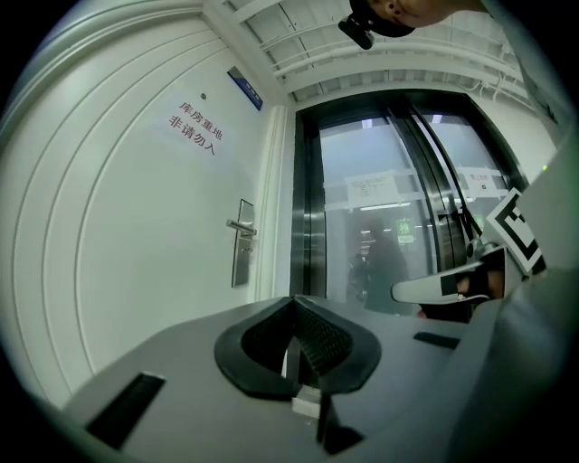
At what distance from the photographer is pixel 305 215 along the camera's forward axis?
88.2 centimetres

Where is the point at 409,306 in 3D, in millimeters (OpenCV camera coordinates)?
(629, 394, 532)

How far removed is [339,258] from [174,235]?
0.783 m

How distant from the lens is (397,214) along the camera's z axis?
0.673 meters

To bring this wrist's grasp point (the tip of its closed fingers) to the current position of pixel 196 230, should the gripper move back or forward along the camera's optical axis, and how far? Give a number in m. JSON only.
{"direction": "forward", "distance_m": 0.237}

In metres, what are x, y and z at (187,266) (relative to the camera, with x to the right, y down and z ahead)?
(-0.274, 0.093, 0.312)

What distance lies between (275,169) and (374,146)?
2.537 feet

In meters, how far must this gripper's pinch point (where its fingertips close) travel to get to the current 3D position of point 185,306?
0.366

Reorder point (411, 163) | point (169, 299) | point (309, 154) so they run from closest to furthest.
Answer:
point (169, 299) → point (411, 163) → point (309, 154)

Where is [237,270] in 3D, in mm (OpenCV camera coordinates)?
(-188, 141, 463)

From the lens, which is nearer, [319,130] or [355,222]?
[355,222]

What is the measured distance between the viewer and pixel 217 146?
40.7 cm

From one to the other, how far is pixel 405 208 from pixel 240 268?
0.916 meters

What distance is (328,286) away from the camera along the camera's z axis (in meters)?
0.772

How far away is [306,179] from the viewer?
37.29 inches

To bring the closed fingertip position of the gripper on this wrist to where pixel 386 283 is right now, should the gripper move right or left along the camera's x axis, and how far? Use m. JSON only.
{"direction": "right", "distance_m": 0.516}

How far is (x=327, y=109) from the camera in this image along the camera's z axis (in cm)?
101.9

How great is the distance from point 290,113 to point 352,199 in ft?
3.078

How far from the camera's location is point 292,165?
35.75 inches

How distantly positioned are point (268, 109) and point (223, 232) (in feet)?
2.790

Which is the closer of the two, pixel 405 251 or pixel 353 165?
pixel 405 251

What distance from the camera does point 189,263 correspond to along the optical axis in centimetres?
31.9

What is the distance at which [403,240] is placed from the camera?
631 mm

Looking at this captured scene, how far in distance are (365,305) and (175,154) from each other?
1.029 m

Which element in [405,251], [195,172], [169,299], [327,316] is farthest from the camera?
[405,251]

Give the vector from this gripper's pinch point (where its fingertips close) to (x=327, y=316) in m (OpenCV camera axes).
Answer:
(0.012, -0.007, -0.044)

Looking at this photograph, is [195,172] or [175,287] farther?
[195,172]
